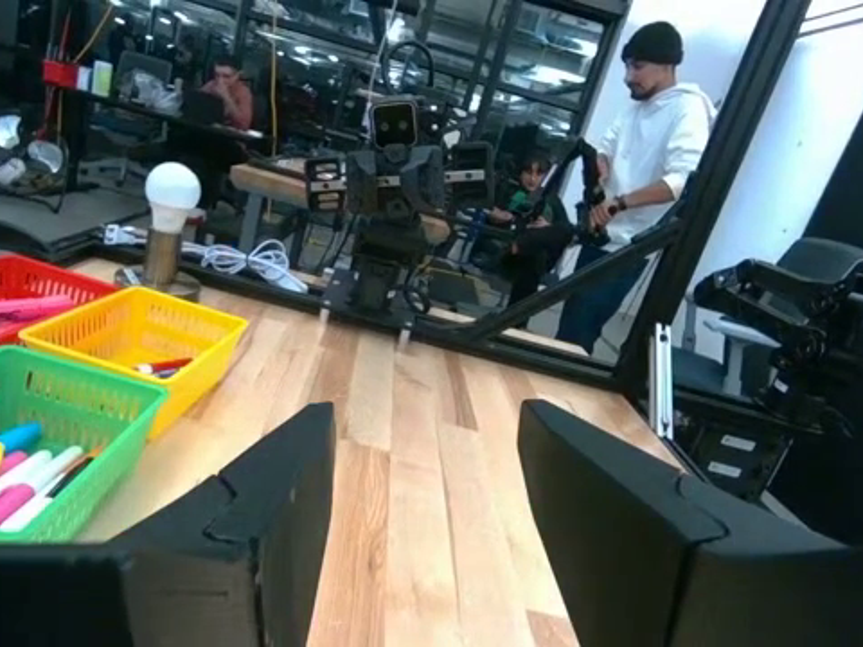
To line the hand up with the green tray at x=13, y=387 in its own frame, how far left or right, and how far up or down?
left: 0.245 meters; down: 0.106 meters
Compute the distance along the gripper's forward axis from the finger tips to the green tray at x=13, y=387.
0.237 meters
